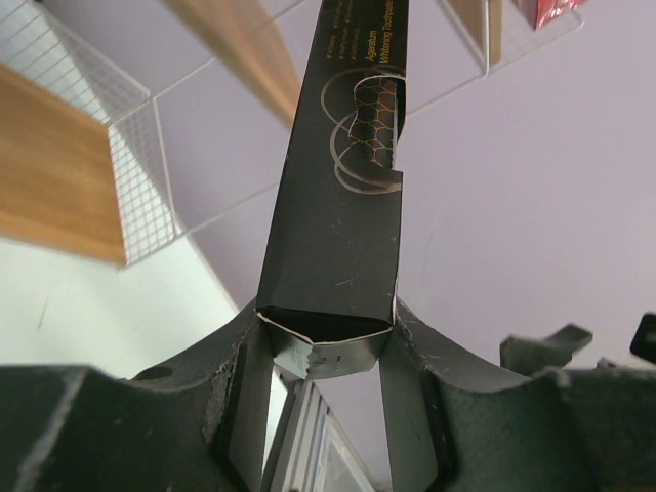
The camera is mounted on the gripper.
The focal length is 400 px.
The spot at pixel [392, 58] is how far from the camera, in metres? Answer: 0.161 metres
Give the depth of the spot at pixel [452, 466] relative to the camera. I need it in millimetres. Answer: 60 millimetres
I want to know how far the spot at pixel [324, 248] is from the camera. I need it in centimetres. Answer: 11.9 centimetres
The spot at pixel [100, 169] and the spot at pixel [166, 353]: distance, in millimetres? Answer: 214 millimetres
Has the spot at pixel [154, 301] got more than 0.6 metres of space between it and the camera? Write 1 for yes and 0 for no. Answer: 0
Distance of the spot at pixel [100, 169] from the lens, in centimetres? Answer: 43.9 centimetres
